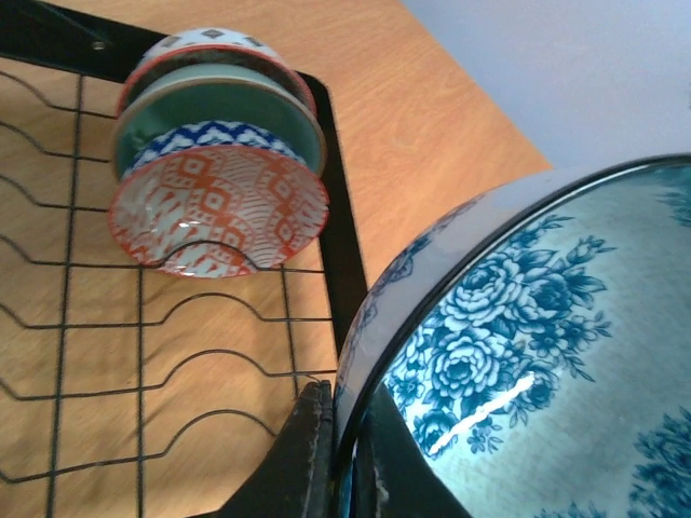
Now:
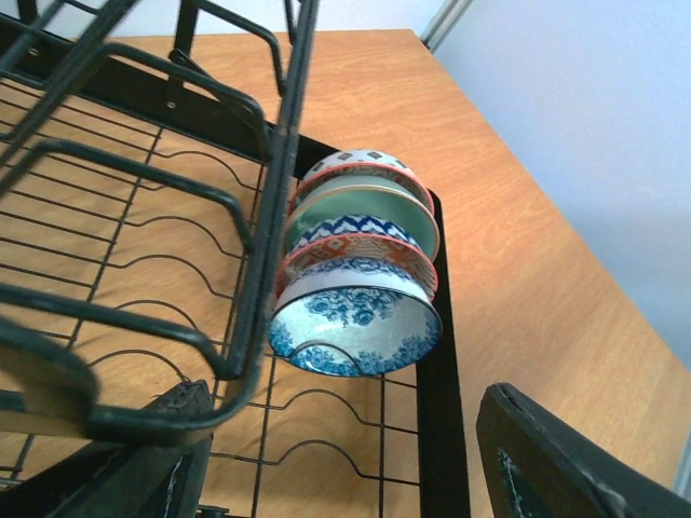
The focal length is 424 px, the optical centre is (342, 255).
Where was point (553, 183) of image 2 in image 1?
[469, 54]
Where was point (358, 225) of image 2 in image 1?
[196, 136]
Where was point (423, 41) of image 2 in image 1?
out of view
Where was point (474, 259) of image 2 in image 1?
[387, 155]
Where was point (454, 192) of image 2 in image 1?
[355, 79]
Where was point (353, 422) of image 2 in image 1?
[262, 375]
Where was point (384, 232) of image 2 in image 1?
[232, 140]
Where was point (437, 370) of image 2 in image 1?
[349, 298]
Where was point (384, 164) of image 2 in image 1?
[225, 44]
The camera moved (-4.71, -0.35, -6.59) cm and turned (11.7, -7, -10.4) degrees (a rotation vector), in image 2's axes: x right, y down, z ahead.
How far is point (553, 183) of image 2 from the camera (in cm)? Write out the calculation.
Match in image 1: (469, 54)
Lens distortion: small
With the camera's turn undone = (469, 54) rotated by (-11.7, 7, 10.4) degrees = (544, 174)
Disparity in x = 544 − 553 = -9 px, too small to triangulate
Depth ≈ 67.8 cm
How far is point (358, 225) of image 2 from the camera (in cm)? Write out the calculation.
Match in image 1: (196, 136)
Lens distortion: small
With the camera's turn undone = (196, 136) rotated by (-11.7, 7, 10.4) degrees = (271, 209)
Disparity in x = 271 − 358 = -87 px
Pixels from centre = 271 − 342 = -71 px
Depth = (focal length × move right − pixels from centre × move ahead) ÷ disparity = (424 × (-4.71) − (-71) × (-6.59)) ÷ (-87) = (-1997.04 − 467.89) ÷ (-87) = -2464.93 ÷ (-87) = 28.3 cm
